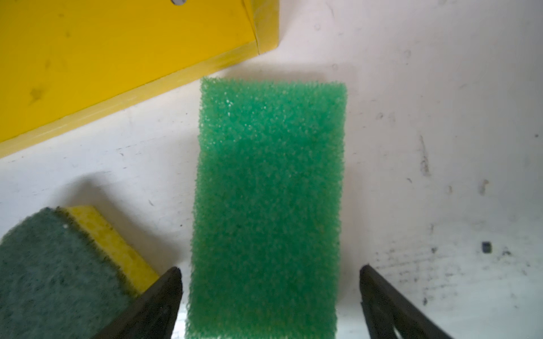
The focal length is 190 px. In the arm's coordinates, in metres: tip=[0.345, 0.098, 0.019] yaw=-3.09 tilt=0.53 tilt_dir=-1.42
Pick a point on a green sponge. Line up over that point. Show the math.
Green sponge: pixel (266, 234)
Going straight down, the gripper lands at: (269, 266)
Error right in the image: about 0.000 m
Error up in the image: about 0.022 m
Image right, in the arm's axes = (cos(yaw), sin(yaw)) = (cos(-3.09), sin(-3.09)) = (-0.999, -0.052)
Image up, in the arm's axes = (-sin(yaw), cos(yaw)) = (0.052, -0.999)
Move = error right * image right + error up * image up = 0.000 * (-0.999, -0.052) + 0.022 * (0.052, -0.999) = (0.001, -0.022) m
New position = tip + move = (0.345, 0.098) + (0.001, -0.022) = (0.346, 0.076) m
Length of the move = sqrt(0.001^2 + (-0.022)^2) = 0.022 m
Already lined up (within 0.02 m)? 0.022 >= 0.02, so no
